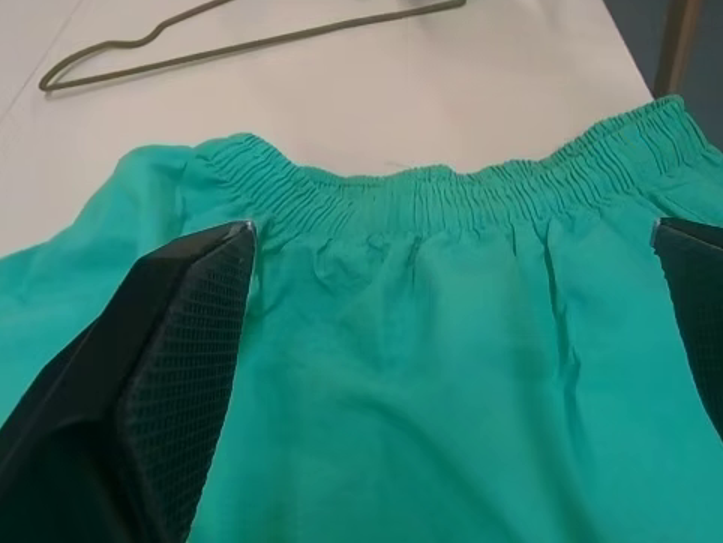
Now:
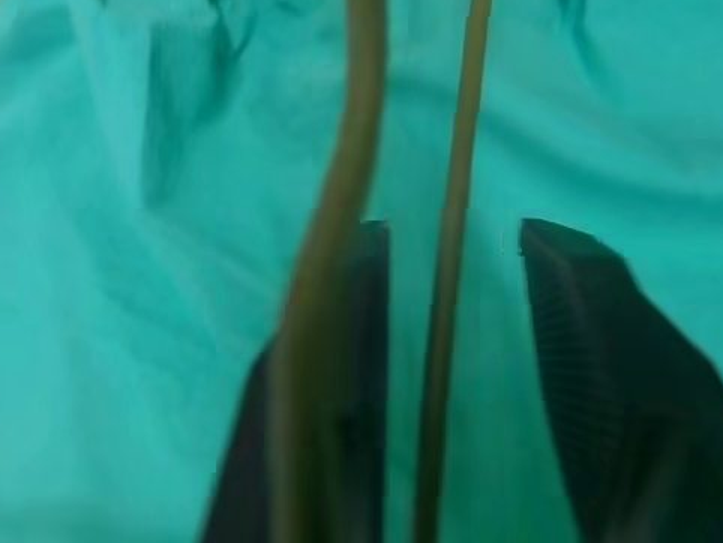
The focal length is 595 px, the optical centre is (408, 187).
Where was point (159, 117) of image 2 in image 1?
hidden
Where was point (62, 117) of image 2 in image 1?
hidden
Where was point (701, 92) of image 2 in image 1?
[667, 494]
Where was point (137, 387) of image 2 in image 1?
out of view
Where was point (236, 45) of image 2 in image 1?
[265, 307]
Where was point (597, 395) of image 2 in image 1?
on the gripper
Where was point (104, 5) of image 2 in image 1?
hidden
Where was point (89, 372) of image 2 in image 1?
out of view
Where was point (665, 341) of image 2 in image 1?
on the gripper
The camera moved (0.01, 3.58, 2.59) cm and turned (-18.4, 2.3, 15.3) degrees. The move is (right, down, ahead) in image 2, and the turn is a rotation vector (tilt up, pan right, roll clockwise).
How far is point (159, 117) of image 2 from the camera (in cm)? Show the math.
Match in image 1: hidden, so can't triangulate
Depth by eye ≈ 18.0 cm
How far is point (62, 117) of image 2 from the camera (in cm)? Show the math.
Match in image 1: hidden, so can't triangulate
Depth by eye ≈ 19.9 cm
